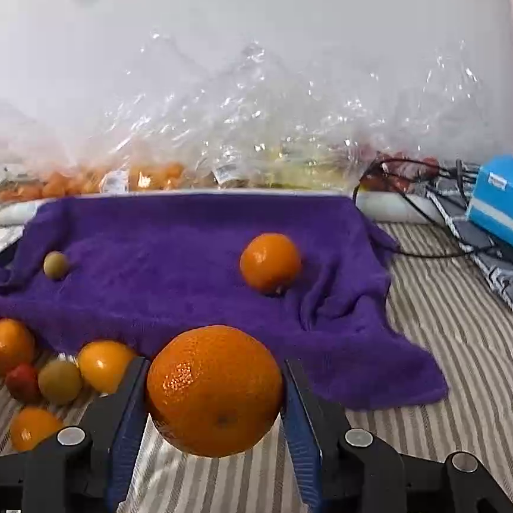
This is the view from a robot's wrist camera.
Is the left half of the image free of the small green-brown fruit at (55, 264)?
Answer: no
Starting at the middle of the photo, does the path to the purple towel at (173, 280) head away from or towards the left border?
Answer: towards
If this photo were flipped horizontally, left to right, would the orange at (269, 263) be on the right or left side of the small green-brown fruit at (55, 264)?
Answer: left
